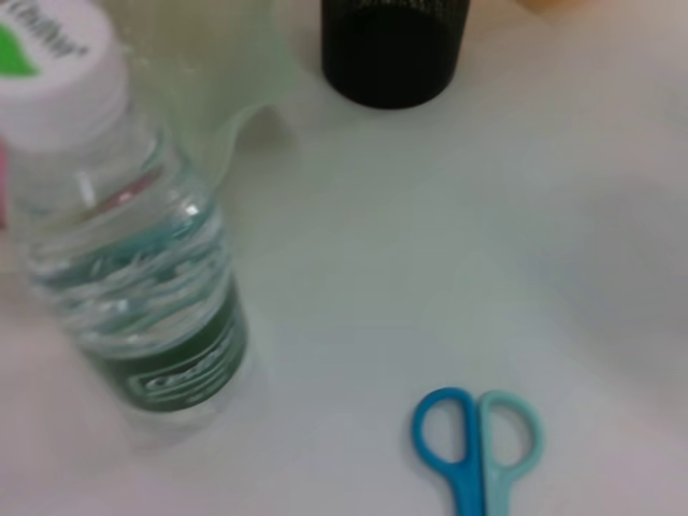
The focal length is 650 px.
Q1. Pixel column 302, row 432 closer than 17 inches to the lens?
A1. yes

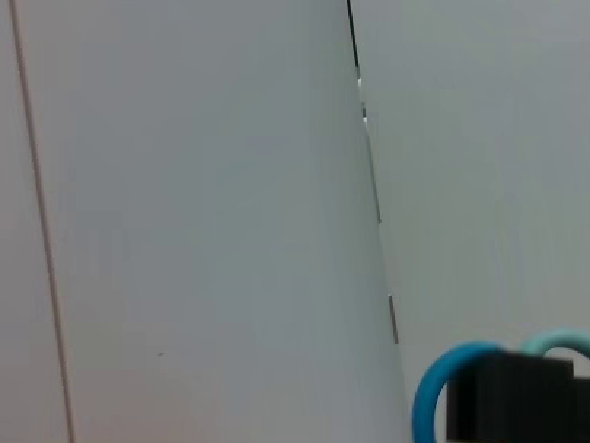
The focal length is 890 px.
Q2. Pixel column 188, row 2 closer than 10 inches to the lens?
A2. no

